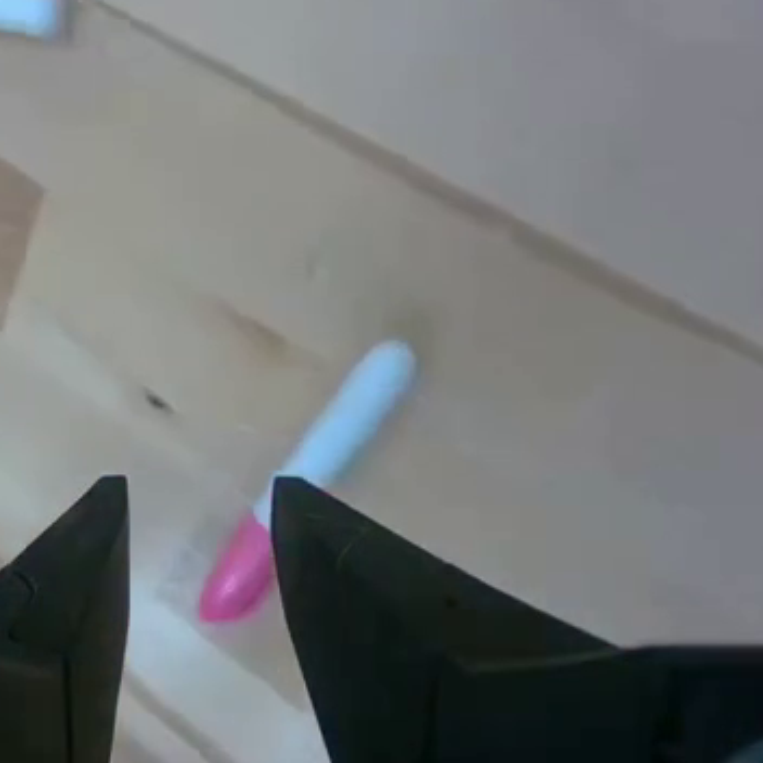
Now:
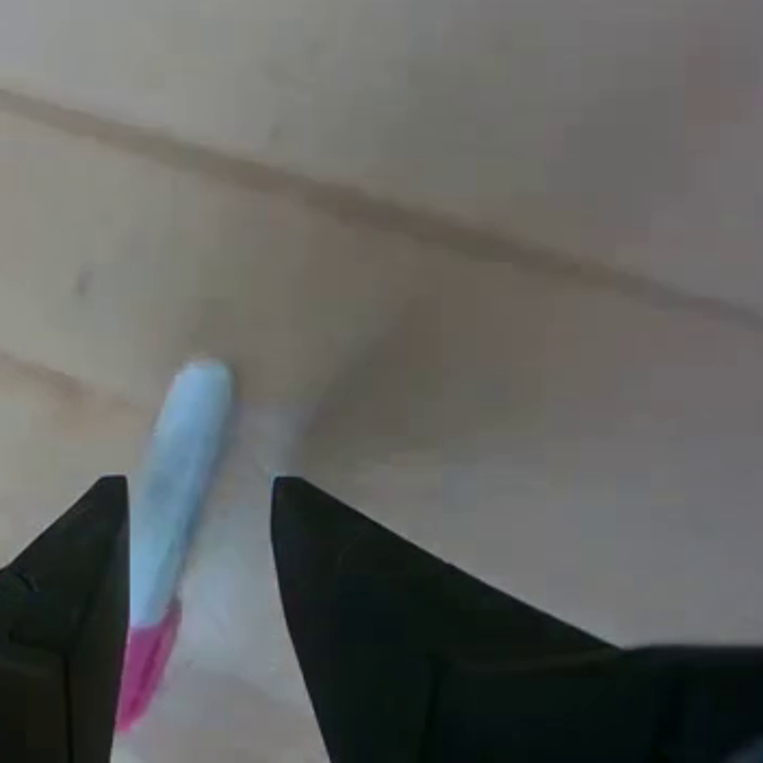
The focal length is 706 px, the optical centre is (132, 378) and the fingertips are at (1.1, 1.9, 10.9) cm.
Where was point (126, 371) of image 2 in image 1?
[326, 338]
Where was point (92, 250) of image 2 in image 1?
[325, 240]
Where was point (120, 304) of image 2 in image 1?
[337, 286]
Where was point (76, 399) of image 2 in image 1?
[277, 352]
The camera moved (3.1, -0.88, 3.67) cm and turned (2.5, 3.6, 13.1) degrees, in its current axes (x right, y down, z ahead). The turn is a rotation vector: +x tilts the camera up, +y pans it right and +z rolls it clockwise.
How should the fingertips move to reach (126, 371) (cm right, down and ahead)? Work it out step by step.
Match in image 1: (326, 338)
Lens distortion: small
With the camera's turn undone = (326, 338) rotated by (-2.5, -3.6, -13.1) degrees = (269, 332)
Parallax in x = 269 - 126 = 143 px
Pixels from centre = 269 - 132 = 137 px
Depth = (focal length * move right - pixels from centre * move ahead) / parallax = (706 * 3.1 - 137 * 3.67) / 143 = (2188.6 - 502.79) / 143 = 1685.81 / 143 = 11.8 cm
Right of the camera = (x - centre x) * depth / focal length = (126 - 132) * 11.8 / 706 = -0.1 cm
Down from the camera = (y - centre y) * depth / focal length = (371 - 378) * 11.8 / 706 = -0.1 cm
Offset = (right, down, depth) - fingertips = (-0.1, -0.1, 11.8) - (1.1, 1.9, 10.9) = (-1.2, -2.0, 0.9) cm
Would closing now pinch that exact spot? no
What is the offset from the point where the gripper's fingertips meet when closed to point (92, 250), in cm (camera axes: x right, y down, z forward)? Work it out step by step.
Match in image 1: (325, 240)
Lens distortion: small
With the camera's turn undone = (325, 240) rotated by (-2.5, -3.6, -13.1) degrees = (245, 239)
Parallax in x = 245 - 92 = 153 px
Pixels from centre = 245 - 132 = 113 px
Depth = (focal length * move right - pixels from centre * move ahead) / parallax = (706 * 3.1 - 113 * 3.67) / 153 = (2188.6 - 414.71) / 153 = 1773.89 / 153 = 11.6 cm
Right of the camera = (x - centre x) * depth / focal length = (92 - 132) * 11.6 / 706 = -0.7 cm
Down from the camera = (y - centre y) * depth / focal length = (250 - 378) * 11.6 / 706 = -2.1 cm
Offset = (right, down, depth) - fingertips = (-0.7, -2.1, 11.6) - (1.1, 1.9, 10.9) = (-1.8, -4.0, 0.7) cm
Would closing now pinch that exact spot? no
